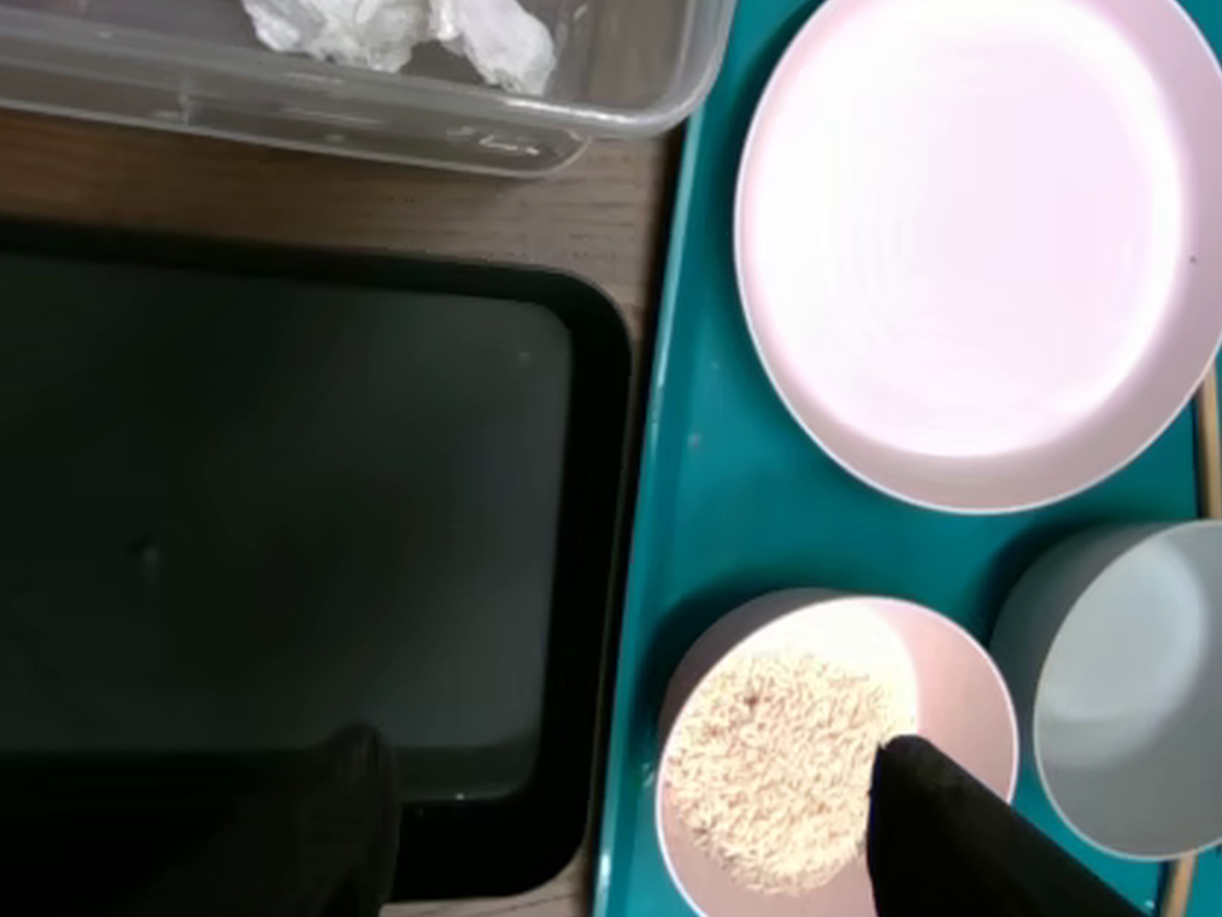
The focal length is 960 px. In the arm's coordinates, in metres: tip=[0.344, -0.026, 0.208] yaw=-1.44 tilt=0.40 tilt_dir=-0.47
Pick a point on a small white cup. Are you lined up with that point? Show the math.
Small white cup: at (1167, 624)
Going straight down, the gripper lands at: (479, 458)
Offset right in the picture ~ 0.256 m
Offset up in the picture ~ -0.069 m
Picture right, in the arm's axes = (cos(yaw), sin(yaw)) = (cos(-1.44), sin(-1.44)) = (0.130, -0.991)
Picture up, in the arm's axes = (-sin(yaw), cos(yaw)) = (0.991, 0.130)
Move = offset right * picture right + offset up * picture up = 0.256 * (0.130, -0.991) + (-0.069) * (0.991, 0.130) = (-0.035, -0.263) m
New position = tip + move = (0.344, -0.026) + (-0.035, -0.263) = (0.309, -0.289) m
Length of the move = sqrt((-0.035)**2 + (-0.263)**2) = 0.265 m
Lined up (within 0.02 m)? 0.265 >= 0.02, so no
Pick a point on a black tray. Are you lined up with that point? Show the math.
Black tray: at (160, 495)
Going straight down, the gripper lands at: (479, 458)
Offset right in the picture ~ -0.094 m
Offset up in the picture ~ -0.009 m
Picture right, in the arm's axes = (cos(yaw), sin(yaw)) = (cos(-1.44), sin(-1.44)) = (0.130, -0.991)
Picture up, in the arm's axes = (-sin(yaw), cos(yaw)) = (0.991, 0.130)
Move = offset right * picture right + offset up * picture up = -0.094 * (0.130, -0.991) + (-0.009) * (0.991, 0.130) = (-0.021, 0.092) m
New position = tip + move = (0.344, -0.026) + (-0.021, 0.092) = (0.323, 0.066) m
Length of the move = sqrt((-0.021)**2 + 0.092**2) = 0.094 m
Lined up (within 0.02 m)? 0.094 >= 0.02, so no
